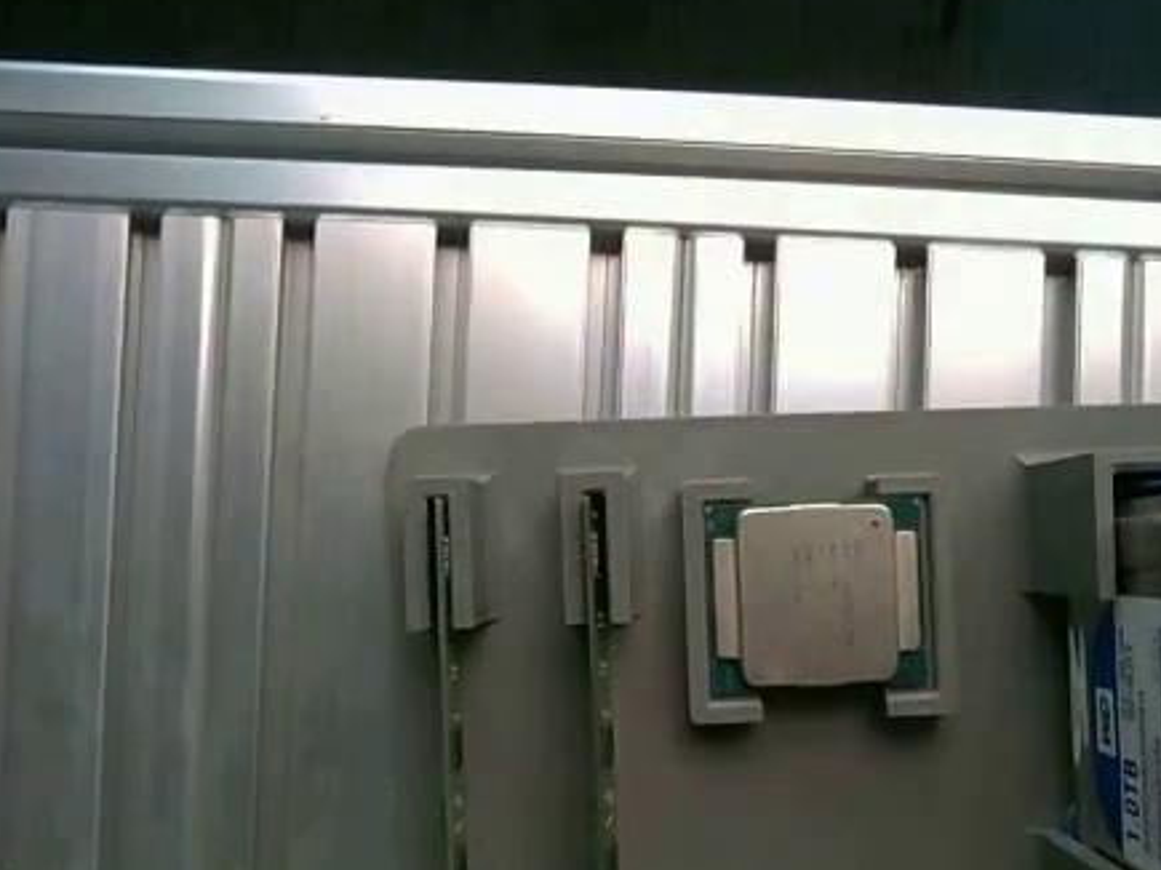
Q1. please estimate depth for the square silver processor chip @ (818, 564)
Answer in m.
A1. about 0.249 m

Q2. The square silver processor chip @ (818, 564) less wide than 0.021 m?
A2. no

